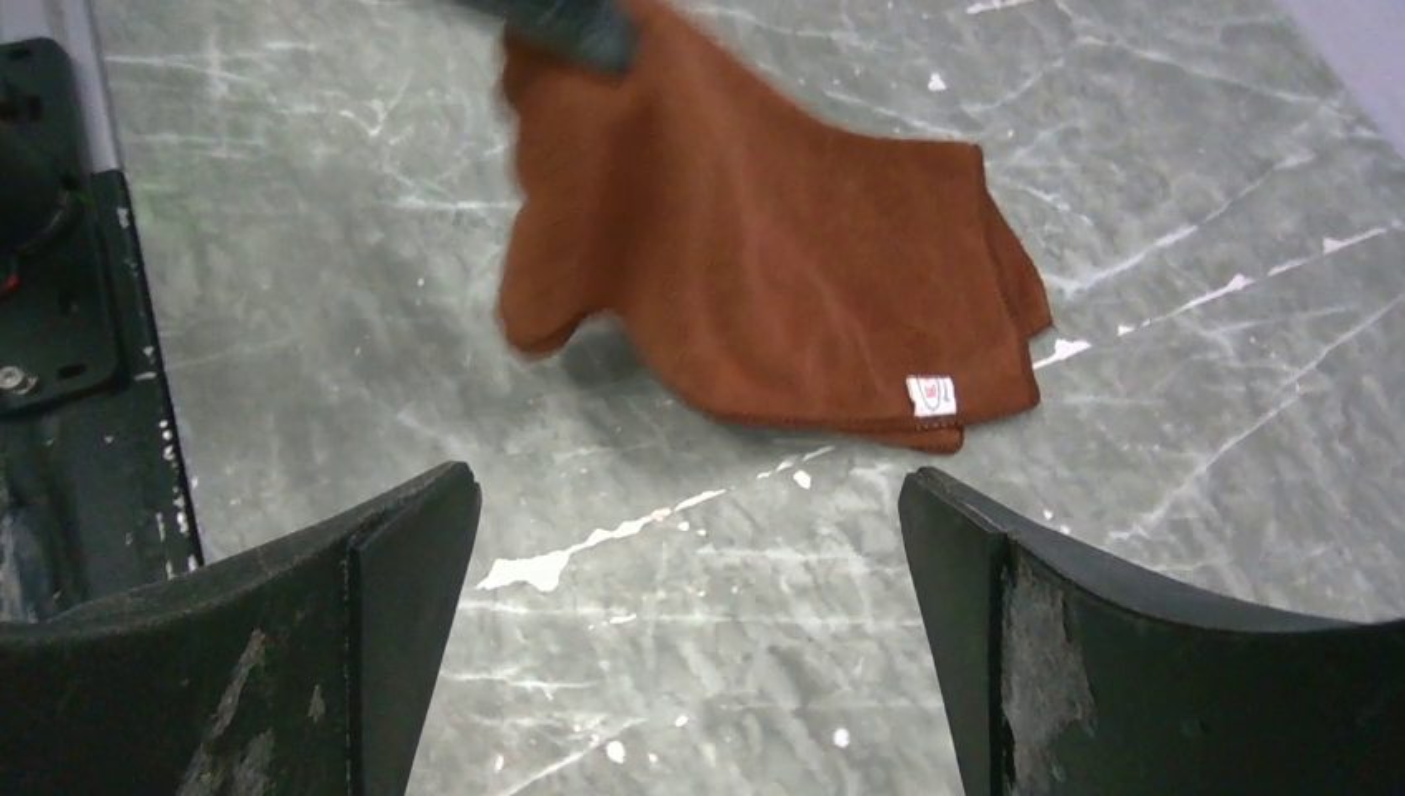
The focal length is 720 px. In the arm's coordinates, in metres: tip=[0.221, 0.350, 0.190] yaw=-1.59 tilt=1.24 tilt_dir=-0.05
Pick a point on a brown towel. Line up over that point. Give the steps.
Brown towel: at (797, 249)
Where the gripper would land: (660, 582)
Error right in the picture ≈ 0.063 m
Error up in the picture ≈ 0.161 m
Picture right, in the arm's axes = (cos(yaw), sin(yaw)) = (cos(-1.59), sin(-1.59)) = (-0.019, -1.000)
Picture up, in the arm's axes = (-sin(yaw), cos(yaw)) = (1.000, -0.019)
Move = error right · picture right + error up · picture up = 0.063 · (-0.019, -1.000) + 0.161 · (1.000, -0.019) = (0.160, -0.066) m
Target = tip + move = (0.221, 0.350) + (0.160, -0.066) = (0.381, 0.284) m
Length of the move = √(0.160² + (-0.066)²) = 0.173 m
Lined up before moving (within 0.02 m)? 0.173 ≥ 0.02, so no
